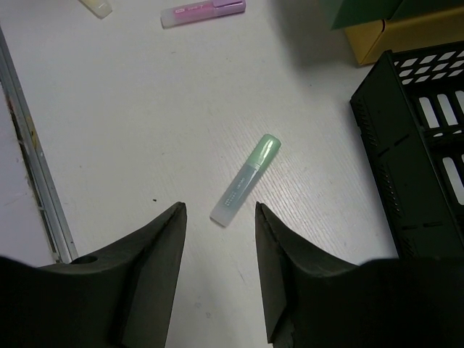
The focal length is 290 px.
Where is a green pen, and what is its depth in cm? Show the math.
Pixel: (245, 180)
Edges: (217, 222), (274, 137)
Span in the image = sqrt((274 - 217)**2 + (222 - 137)**2) = 102 px
Actual span ~ 11.9 cm
Depth = focal length * actual span / span in the image = 290 * 11.9 / 102 = 33.8 cm
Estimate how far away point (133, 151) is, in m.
0.35
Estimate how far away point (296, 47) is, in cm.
38.1
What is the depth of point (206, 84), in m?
0.37
